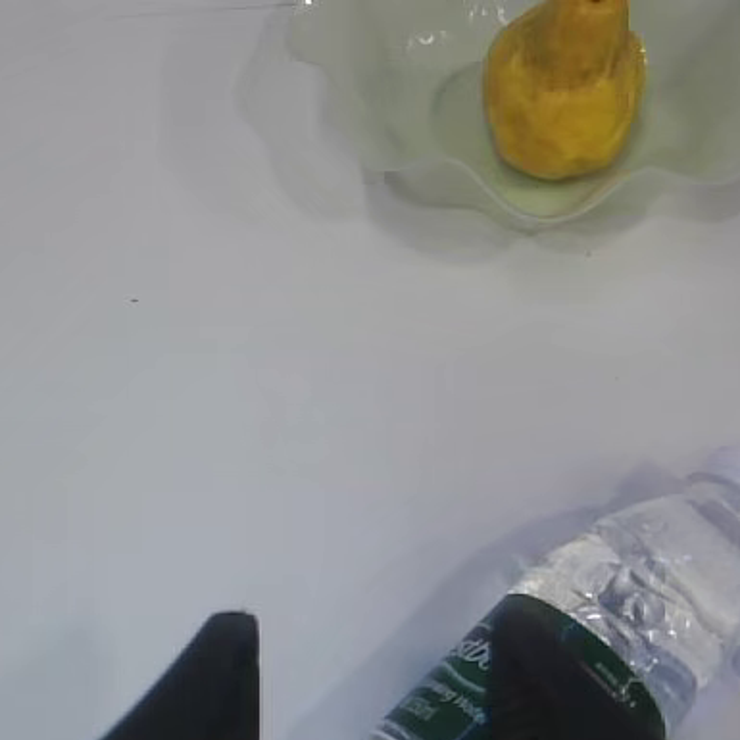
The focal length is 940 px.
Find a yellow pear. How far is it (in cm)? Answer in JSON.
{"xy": [566, 66], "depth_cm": 37.5}
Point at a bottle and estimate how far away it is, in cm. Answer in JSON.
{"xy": [642, 594], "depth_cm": 27.2}
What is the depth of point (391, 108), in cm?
44.2
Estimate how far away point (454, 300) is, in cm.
39.3
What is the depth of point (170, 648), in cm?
31.6
